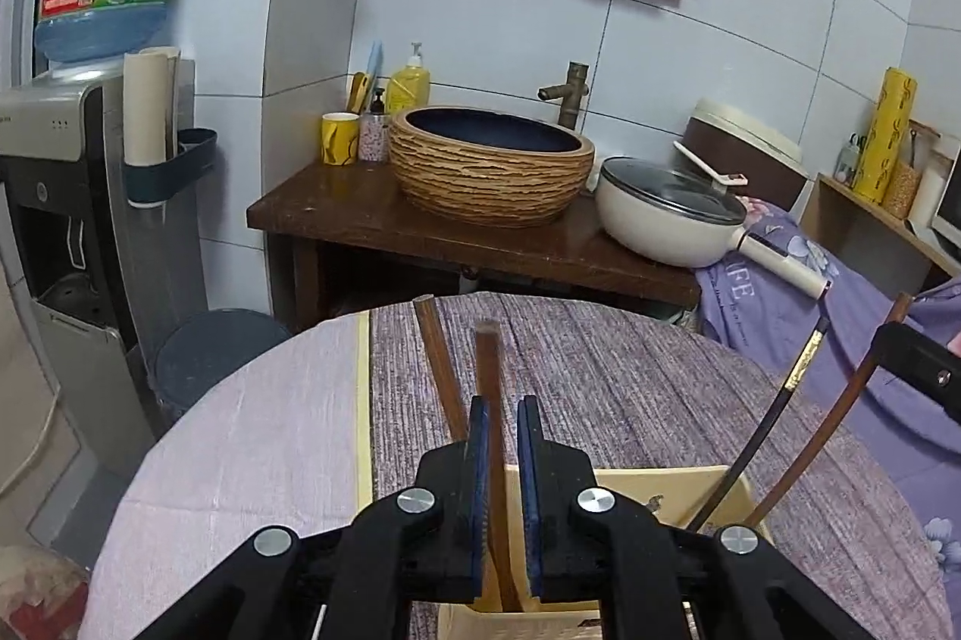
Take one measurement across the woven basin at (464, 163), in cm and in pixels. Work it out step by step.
Real size ≈ 33.7 cm
Edges: (390, 151), (582, 183)
Size in the image = √((582 − 390)² + (183 − 151)²) = 195 px
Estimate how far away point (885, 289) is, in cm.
92.1
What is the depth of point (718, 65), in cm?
97.5
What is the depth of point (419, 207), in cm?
82.6
